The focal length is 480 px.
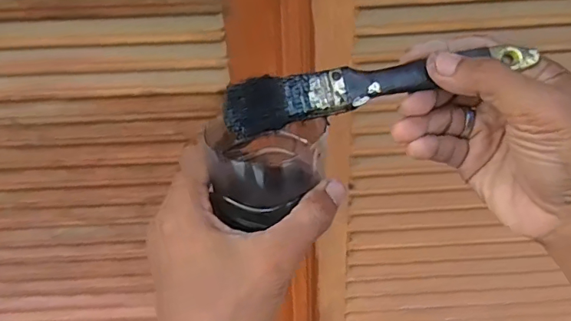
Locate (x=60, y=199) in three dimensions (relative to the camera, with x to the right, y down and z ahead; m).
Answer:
(-0.301, 0.052, 0.637)

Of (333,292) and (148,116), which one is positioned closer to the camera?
(148,116)

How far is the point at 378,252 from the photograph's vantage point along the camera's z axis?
68.7cm

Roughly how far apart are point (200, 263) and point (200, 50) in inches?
13.81

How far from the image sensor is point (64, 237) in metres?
0.674

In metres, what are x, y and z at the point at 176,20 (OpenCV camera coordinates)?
(-0.121, -0.155, 0.529)

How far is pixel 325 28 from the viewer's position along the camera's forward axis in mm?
531

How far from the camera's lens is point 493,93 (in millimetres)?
238

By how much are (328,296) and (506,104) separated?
1.774 feet

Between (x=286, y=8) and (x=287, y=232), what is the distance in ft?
1.056

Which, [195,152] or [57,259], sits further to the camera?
[57,259]

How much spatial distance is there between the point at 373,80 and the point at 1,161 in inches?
20.72

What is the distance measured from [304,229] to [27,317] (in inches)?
26.44

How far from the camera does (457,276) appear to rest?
691 mm

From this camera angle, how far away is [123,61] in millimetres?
552

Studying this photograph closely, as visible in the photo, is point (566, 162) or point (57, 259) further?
point (57, 259)

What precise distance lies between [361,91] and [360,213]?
0.416 metres

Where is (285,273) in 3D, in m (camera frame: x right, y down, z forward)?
(0.000, 0.059, 0.247)

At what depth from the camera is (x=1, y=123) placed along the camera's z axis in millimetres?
579

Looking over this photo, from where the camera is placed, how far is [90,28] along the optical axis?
531 mm

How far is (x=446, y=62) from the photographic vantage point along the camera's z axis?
0.819 ft

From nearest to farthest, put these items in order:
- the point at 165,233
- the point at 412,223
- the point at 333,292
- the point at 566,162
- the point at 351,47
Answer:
the point at 566,162, the point at 165,233, the point at 351,47, the point at 412,223, the point at 333,292

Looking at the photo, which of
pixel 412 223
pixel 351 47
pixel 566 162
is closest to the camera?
pixel 566 162
